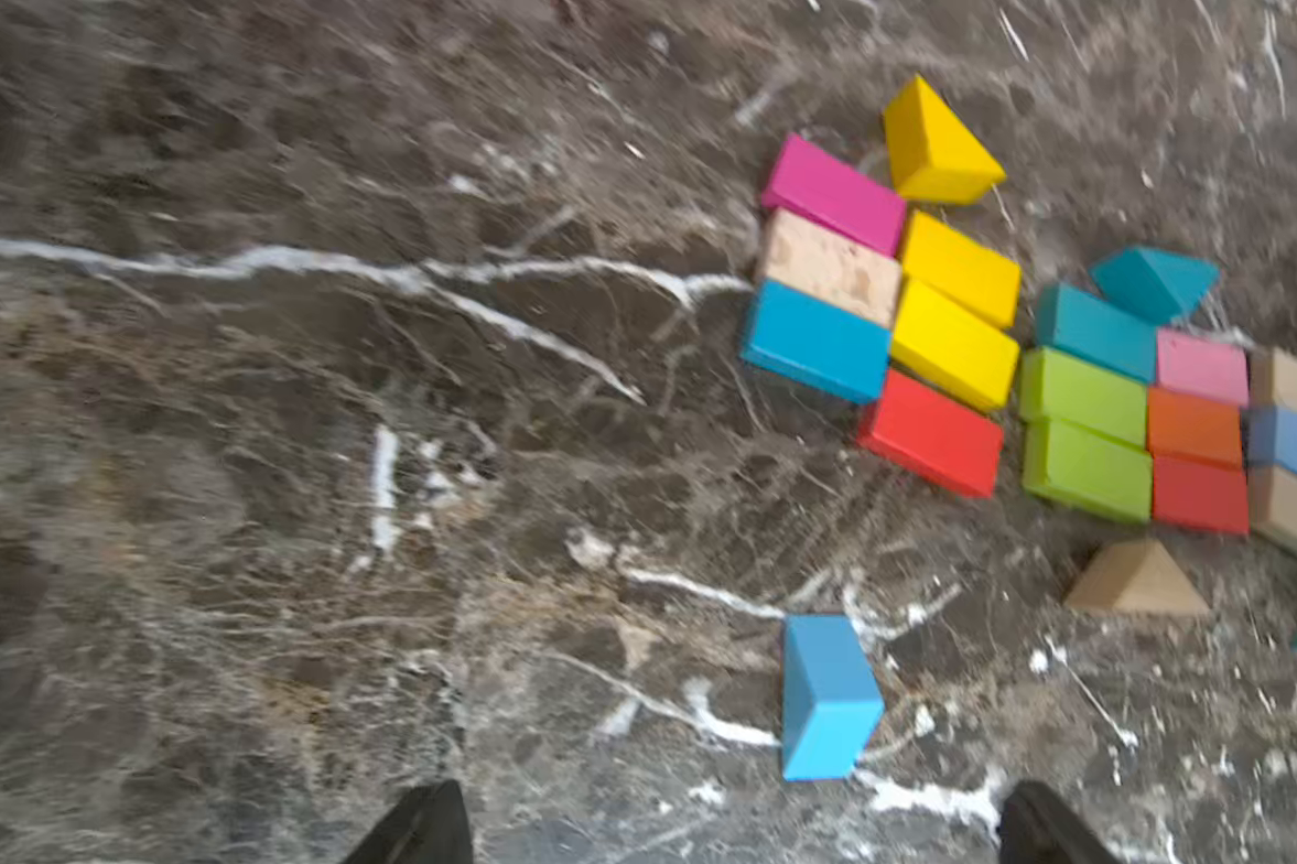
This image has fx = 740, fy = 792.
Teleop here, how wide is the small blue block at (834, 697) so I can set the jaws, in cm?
3.5 cm

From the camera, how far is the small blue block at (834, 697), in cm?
26.0 cm

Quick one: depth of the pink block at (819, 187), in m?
0.314 m

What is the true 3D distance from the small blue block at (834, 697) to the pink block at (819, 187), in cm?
19.0 cm

